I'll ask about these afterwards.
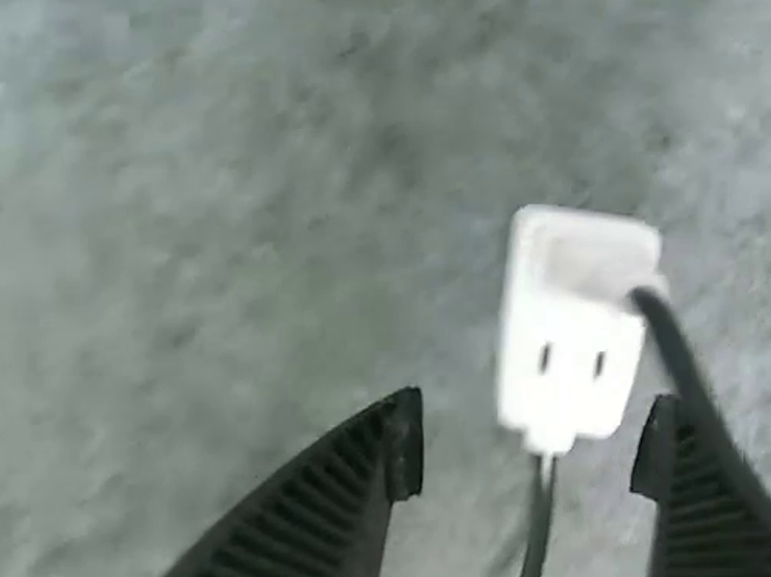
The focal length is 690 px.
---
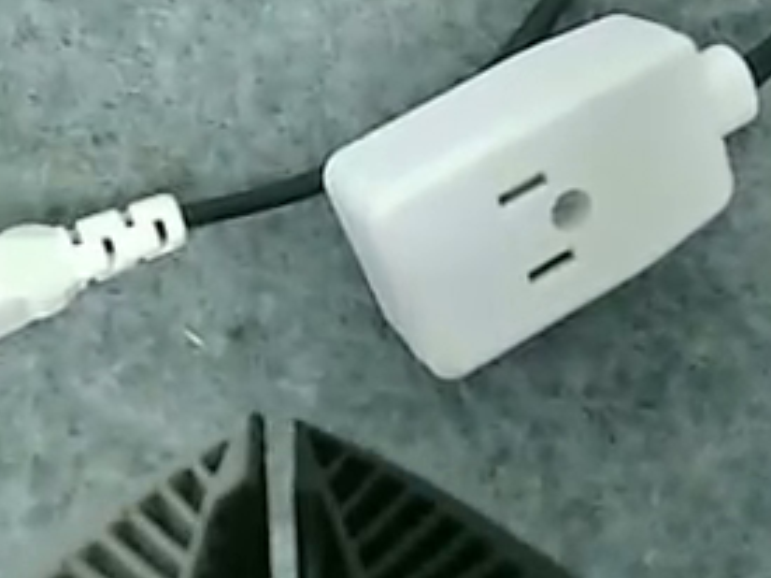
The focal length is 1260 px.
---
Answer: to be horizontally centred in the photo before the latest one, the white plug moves left.
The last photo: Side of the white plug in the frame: right.
